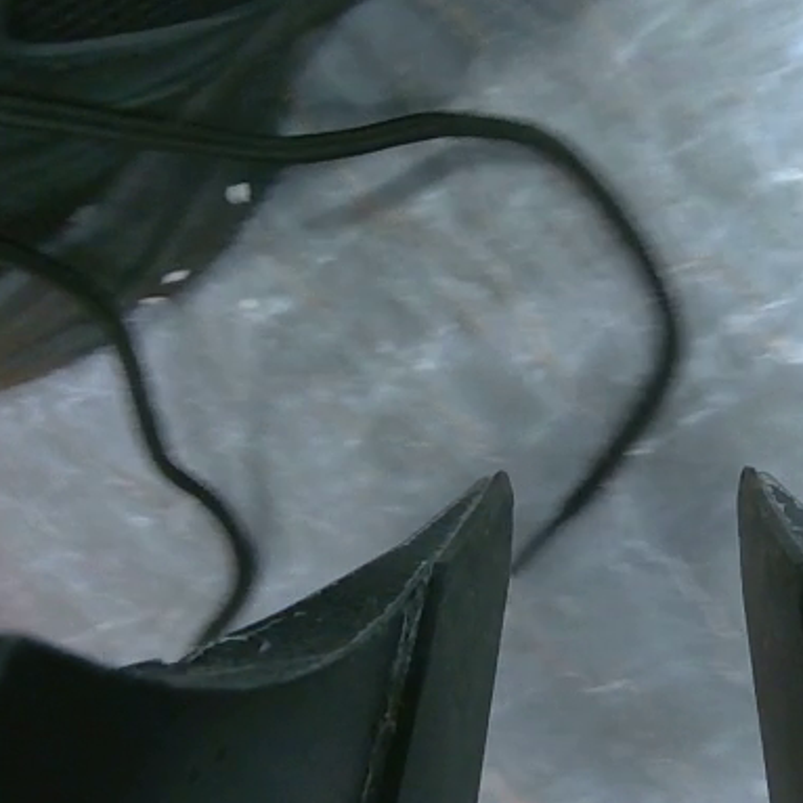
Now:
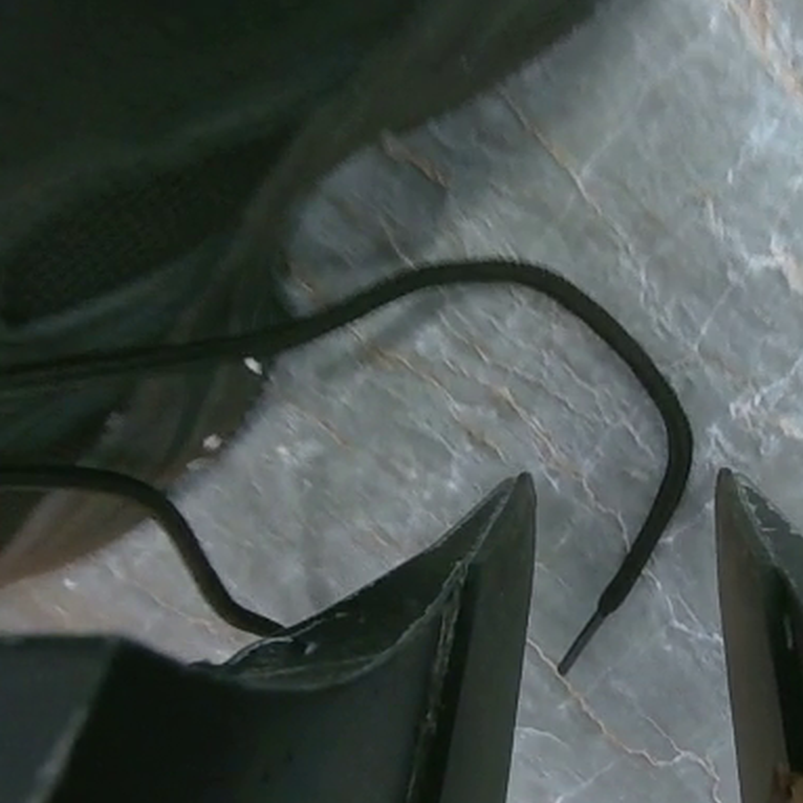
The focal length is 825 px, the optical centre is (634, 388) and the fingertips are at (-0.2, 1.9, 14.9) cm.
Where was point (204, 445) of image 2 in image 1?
[166, 280]
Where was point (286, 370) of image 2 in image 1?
[271, 213]
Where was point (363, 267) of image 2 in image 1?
[375, 113]
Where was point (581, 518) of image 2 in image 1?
[557, 417]
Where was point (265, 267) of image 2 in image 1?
[274, 88]
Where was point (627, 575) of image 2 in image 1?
[591, 485]
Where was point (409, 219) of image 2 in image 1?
[433, 73]
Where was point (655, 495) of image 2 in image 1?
[636, 402]
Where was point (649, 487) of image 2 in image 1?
[632, 393]
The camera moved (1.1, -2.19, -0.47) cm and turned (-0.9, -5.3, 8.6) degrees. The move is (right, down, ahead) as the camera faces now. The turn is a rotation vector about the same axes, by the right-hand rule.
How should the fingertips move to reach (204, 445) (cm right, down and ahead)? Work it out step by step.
Match in image 1: (166, 280)
Lens distortion: small
With the camera's turn undone = (166, 280) rotated by (0.9, 5.3, -8.6) degrees = (250, 335)
Shift in y = 335 - 445 = -110 px
Pixels from centre = 335 - 388 = -53 px
Depth = (focal length × move down - pixels from centre × move ahead) / shift = (825 × (-2.19) - (-53) × (-0.47)) / (-110) = (-1806.75 - 24.91) / (-110) = -1831.66 / (-110) = 16.7 cm
Right of the camera = (x - centre x) × depth / focal length = (204 - 634) × 16.7 / 825 = -8.7 cm
Down from the camera = (y - centre y) × depth / focal length = (445 - 388) × 16.7 / 825 = 1.2 cm
Offset = (right, down, depth) - fingertips = (-8.7, 1.2, 16.7) - (-0.2, 1.9, 14.9) = (-8.5, -0.7, 1.8) cm
Would closing now pinch that exact spot? no
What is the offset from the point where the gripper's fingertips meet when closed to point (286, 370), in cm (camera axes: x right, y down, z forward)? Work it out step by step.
Match in image 1: (271, 213)
Lens distortion: small
With the camera's turn undone = (271, 213) rotated by (0.9, 5.3, -8.6) degrees = (336, 255)
Shift in y = 255 - 370 = -115 px
Pixels from centre = 255 - 388 = -133 px
Depth = (focal length × move down - pixels from centre × move ahead) / shift = (825 × (-2.19) - (-133) × (-0.47)) / (-115) = (-1806.75 - 62.51) / (-115) = -1869.26 / (-115) = 16.3 cm
Right of the camera = (x - centre x) × depth / focal length = (286 - 634) × 16.3 / 825 = -6.9 cm
Down from the camera = (y - centre y) × depth / focal length = (370 - 388) × 16.3 / 825 = -0.4 cm
Offset = (right, down, depth) - fingertips = (-6.9, -0.4, 16.3) - (-0.2, 1.9, 14.9) = (-6.7, -2.3, 1.4) cm
Would closing now pinch that exact spot? no
